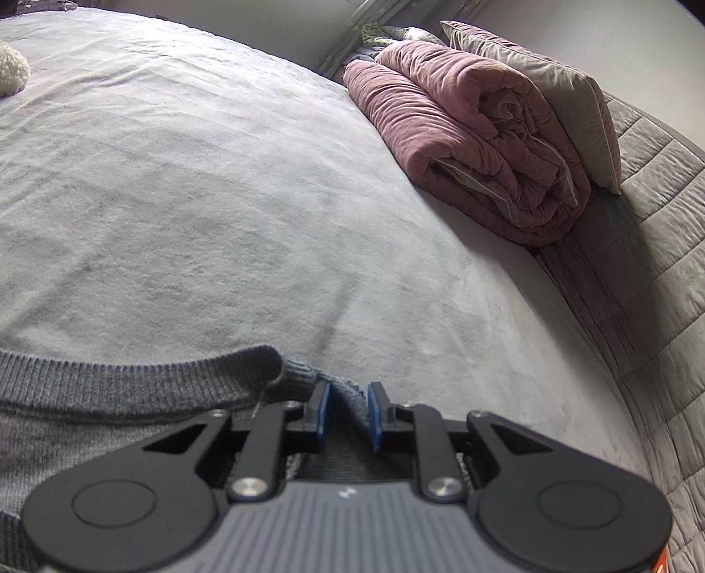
* **nearer of point [199, 364] and point [588, 244]:** point [199, 364]
* **Euclidean distance point [441, 61] to point [492, 363] (millimetres):** 604
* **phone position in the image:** not in view
